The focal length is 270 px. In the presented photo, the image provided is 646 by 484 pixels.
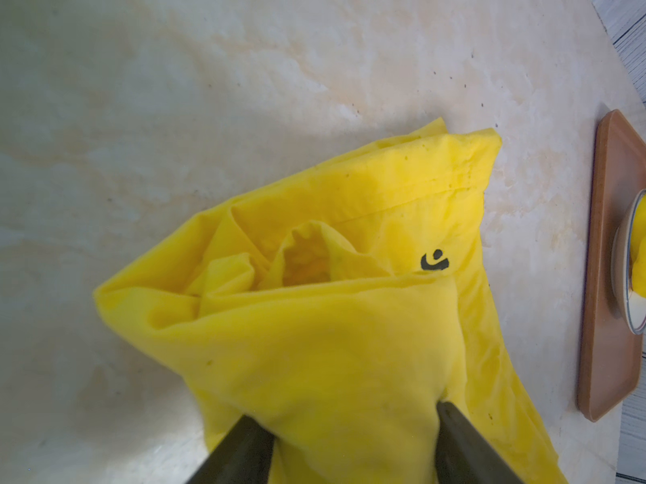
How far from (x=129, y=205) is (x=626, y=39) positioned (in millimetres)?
637

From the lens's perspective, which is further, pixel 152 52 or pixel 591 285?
pixel 591 285

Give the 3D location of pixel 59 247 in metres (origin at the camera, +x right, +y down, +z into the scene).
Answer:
(-0.083, 0.002, 0.091)

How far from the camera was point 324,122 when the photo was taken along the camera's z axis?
0.136m

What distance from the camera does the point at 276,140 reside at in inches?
4.90

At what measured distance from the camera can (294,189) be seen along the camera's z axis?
0.383 feet

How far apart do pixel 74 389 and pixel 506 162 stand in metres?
0.296

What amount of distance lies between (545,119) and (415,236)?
0.764ft

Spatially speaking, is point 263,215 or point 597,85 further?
point 597,85

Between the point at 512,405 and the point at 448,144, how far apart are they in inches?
7.69

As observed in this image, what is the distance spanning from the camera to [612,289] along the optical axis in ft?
1.100

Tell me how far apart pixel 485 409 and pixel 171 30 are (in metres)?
0.267

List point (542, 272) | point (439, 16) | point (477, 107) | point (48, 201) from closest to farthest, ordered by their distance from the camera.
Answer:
1. point (48, 201)
2. point (439, 16)
3. point (477, 107)
4. point (542, 272)

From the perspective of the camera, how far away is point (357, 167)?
0.128 meters

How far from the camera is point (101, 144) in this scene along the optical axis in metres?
0.095

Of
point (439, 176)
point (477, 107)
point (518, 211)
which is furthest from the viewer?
point (518, 211)

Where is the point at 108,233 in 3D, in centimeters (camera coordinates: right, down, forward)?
(-7.2, -0.3, 9.6)

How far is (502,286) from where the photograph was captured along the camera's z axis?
22.6 cm

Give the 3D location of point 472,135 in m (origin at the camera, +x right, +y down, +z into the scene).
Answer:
(0.095, -0.063, 0.167)

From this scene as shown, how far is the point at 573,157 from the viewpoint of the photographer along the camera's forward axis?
301 millimetres

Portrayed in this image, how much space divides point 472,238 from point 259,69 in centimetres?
16.0

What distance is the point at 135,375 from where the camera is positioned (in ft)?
0.330

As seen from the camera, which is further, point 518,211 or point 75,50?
point 518,211
